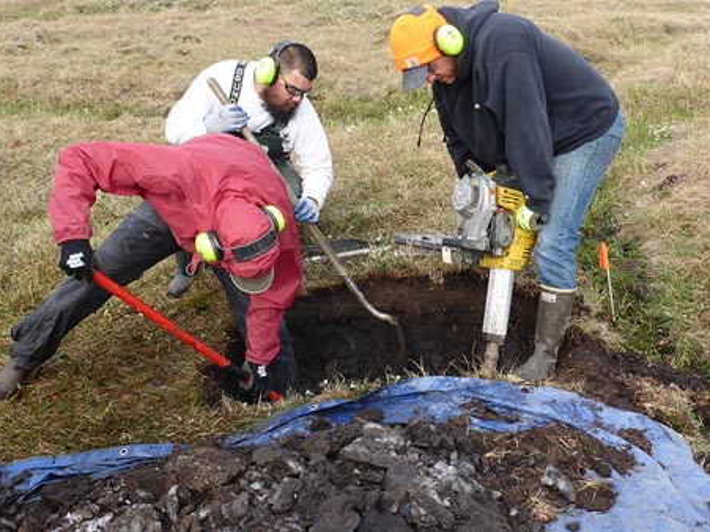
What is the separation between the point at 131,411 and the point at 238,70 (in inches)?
87.7

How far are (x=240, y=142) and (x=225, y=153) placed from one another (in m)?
0.34

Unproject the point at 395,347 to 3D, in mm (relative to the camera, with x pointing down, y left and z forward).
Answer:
(547, -278, 4496)

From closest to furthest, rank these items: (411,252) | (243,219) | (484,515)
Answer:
(484,515), (243,219), (411,252)

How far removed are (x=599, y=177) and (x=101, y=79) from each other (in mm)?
8153

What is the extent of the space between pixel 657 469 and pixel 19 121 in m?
7.91

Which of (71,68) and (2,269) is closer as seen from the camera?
(2,269)

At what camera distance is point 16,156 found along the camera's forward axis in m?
7.02

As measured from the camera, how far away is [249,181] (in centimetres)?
324

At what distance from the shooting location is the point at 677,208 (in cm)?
486

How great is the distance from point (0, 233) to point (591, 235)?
460cm

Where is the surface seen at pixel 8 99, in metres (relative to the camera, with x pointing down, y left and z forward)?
(-2.26, 4.69, 9.31)

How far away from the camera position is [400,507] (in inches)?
89.4

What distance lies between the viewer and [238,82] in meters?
4.32

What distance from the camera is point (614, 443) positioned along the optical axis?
2.70 m

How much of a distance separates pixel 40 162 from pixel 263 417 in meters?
4.73

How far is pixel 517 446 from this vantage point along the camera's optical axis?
263 centimetres

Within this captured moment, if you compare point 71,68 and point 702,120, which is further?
point 71,68

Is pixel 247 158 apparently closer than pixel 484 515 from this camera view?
No

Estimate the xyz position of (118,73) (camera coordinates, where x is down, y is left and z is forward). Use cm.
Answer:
(-279, 341, 985)

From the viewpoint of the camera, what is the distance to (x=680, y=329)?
3.81 metres

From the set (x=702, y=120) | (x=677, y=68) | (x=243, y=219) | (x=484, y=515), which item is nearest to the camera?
(x=484, y=515)

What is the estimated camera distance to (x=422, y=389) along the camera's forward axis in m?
3.14
